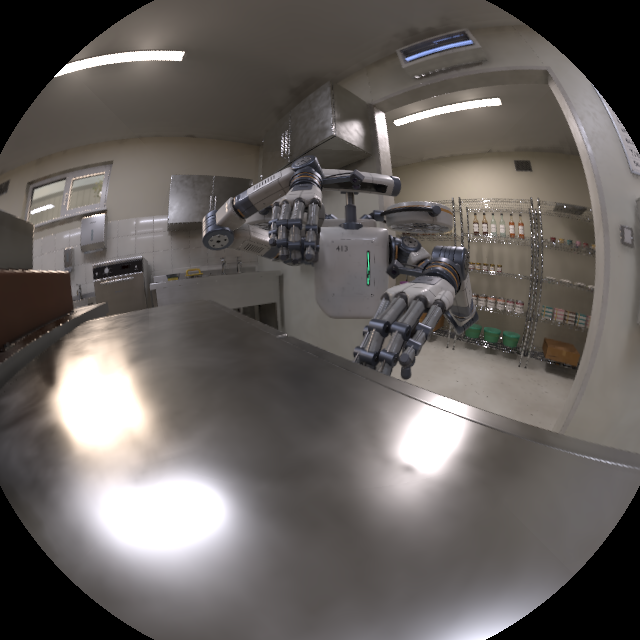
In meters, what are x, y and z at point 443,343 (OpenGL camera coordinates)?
(1.591, -0.303, -2.480)

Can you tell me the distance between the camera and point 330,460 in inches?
2.54

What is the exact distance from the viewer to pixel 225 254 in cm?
221.0

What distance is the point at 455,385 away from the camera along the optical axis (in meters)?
1.52

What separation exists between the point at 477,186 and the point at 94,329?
3404 mm

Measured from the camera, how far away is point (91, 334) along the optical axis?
0.20 metres

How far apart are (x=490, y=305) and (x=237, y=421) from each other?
2639 millimetres

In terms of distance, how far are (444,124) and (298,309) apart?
8.492 ft

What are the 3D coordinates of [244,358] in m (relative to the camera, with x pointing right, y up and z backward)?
(-0.055, -0.028, -0.151)

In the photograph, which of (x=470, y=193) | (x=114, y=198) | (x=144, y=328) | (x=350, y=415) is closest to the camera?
(x=350, y=415)

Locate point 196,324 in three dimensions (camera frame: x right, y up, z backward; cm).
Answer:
(-15.9, -0.6, -24.9)

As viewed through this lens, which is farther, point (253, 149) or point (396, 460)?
point (253, 149)

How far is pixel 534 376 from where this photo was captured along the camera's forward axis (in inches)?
53.98

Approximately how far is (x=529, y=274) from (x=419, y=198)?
1848 millimetres

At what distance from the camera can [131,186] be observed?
131.5cm

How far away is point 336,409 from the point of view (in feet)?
0.31

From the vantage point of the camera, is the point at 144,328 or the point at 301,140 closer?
the point at 144,328

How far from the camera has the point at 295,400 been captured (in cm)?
10.2

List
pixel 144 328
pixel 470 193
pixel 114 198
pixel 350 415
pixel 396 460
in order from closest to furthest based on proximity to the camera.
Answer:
pixel 396 460 → pixel 350 415 → pixel 144 328 → pixel 114 198 → pixel 470 193

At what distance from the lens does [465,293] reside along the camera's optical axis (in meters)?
0.34

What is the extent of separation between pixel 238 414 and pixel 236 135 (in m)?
2.91

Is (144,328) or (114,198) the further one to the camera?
(114,198)

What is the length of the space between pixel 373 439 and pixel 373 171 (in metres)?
1.44
